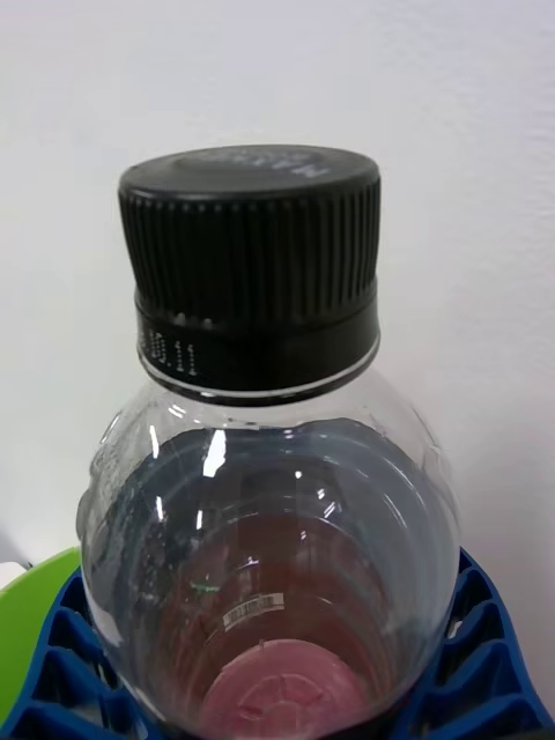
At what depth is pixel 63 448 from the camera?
48.3cm

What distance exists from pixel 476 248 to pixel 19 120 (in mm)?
294

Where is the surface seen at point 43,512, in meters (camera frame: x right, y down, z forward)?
(-0.297, 0.181, 0.585)

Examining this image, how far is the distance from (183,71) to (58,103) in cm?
9.4

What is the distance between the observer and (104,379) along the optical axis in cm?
39.8

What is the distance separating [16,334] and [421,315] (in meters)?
0.363

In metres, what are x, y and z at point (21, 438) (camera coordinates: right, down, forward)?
(-0.288, 0.075, 0.516)

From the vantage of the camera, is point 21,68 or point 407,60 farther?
point 21,68

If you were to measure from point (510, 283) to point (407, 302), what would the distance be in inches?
2.03

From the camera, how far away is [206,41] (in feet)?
0.751

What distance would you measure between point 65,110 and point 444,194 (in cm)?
23.4

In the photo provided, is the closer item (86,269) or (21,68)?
(21,68)

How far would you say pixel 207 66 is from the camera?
0.769ft

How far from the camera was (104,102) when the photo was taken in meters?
0.267

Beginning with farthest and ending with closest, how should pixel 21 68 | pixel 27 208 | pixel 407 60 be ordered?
pixel 27 208 → pixel 21 68 → pixel 407 60

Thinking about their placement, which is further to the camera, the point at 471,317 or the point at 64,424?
the point at 64,424

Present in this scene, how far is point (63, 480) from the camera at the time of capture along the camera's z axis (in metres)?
0.519

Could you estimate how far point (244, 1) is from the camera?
214 mm

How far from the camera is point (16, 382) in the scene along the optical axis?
0.461m

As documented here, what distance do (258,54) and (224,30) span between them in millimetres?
21

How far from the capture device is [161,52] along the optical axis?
9.47 inches

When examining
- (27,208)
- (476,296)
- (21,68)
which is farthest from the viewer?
(27,208)

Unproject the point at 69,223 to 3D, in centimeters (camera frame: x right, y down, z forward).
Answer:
(-14.6, -10.8, 32.6)
